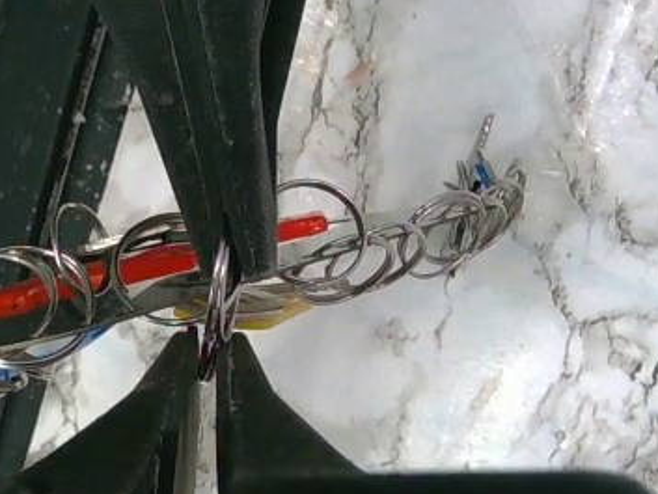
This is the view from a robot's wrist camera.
Estimate the distance between the camera and the spot at pixel 116,178. Use a full sentence.

From the viewpoint of this photo, the spot at pixel 116,178 is 0.317 metres away.

What is the distance between the camera and the spot at pixel 295,405? Use a full sentence.

The picture puts the spot at pixel 295,405 at a depth of 0.313 metres.

Find the depth of the spot at pixel 414,32. Use a full sentence.

Seen from the camera, the spot at pixel 414,32 lies at a depth of 0.288 metres.

Which lies at the greater depth: the spot at pixel 207,60 or the spot at pixel 567,343? Use a full sentence.

Comparing the spot at pixel 567,343 and the spot at pixel 207,60, the more distant object is the spot at pixel 567,343.

Guess how far the spot at pixel 150,286 is from the lens. Use a full sentence.

The range from the camera to the spot at pixel 150,286 is 0.153 metres.

Where along the depth axis is the spot at pixel 97,371, counting from the camera? Use a full sentence.

From the viewpoint of this photo, the spot at pixel 97,371 is 0.330 metres away.

